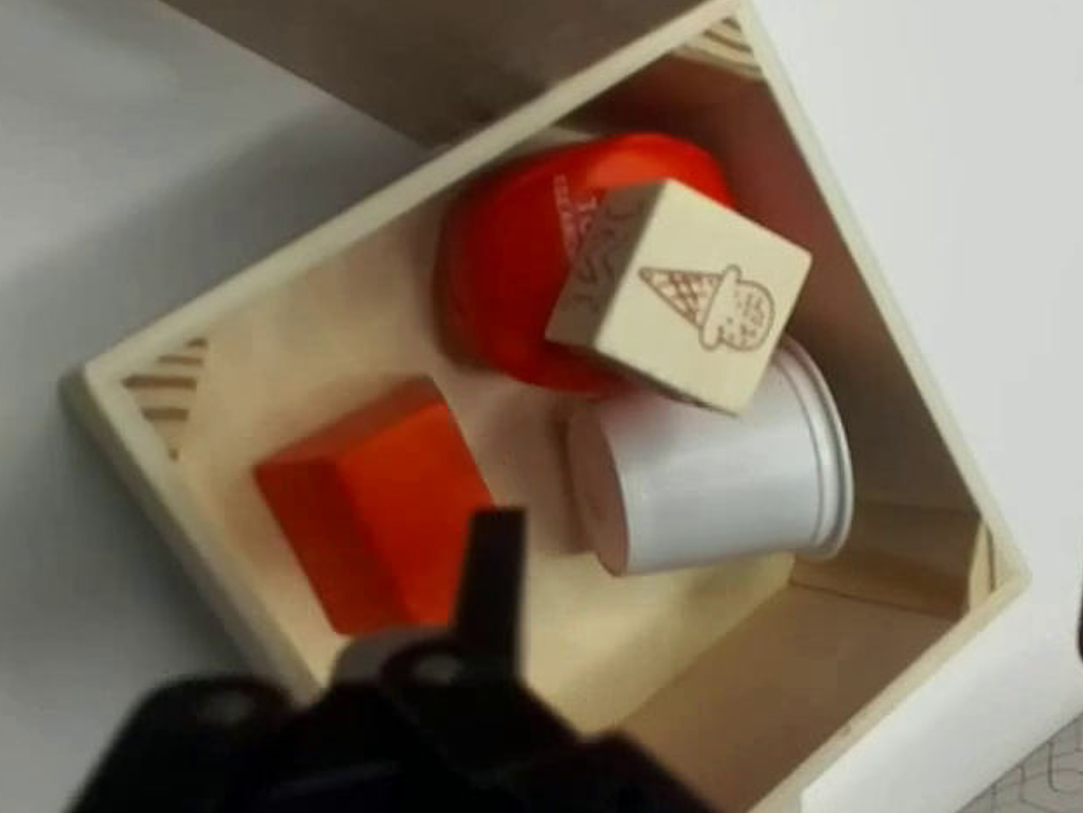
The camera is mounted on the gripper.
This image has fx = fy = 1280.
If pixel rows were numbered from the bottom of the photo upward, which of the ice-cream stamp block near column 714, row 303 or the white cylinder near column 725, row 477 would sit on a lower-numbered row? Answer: the white cylinder
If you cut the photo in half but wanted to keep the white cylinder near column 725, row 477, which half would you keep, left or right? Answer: right
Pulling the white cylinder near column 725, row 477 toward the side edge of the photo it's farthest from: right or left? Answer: left
